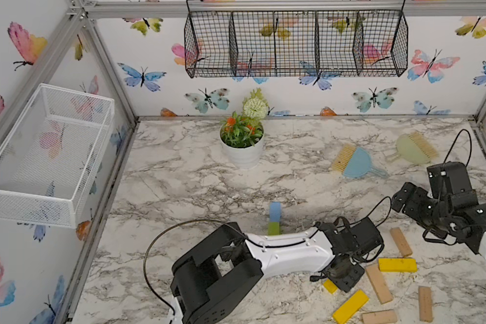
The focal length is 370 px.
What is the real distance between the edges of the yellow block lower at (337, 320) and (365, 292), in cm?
9.1
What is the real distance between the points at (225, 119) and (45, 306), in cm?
60.6
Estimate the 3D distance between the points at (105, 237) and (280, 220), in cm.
46.4
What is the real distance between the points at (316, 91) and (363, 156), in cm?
25.7
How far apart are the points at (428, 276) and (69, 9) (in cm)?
111.0
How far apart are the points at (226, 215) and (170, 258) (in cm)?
17.9
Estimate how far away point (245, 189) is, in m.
1.061
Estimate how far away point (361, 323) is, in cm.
82.6
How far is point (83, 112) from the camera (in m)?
1.010
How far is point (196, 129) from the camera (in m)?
1.209
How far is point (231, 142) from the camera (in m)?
1.000
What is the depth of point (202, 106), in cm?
124.4
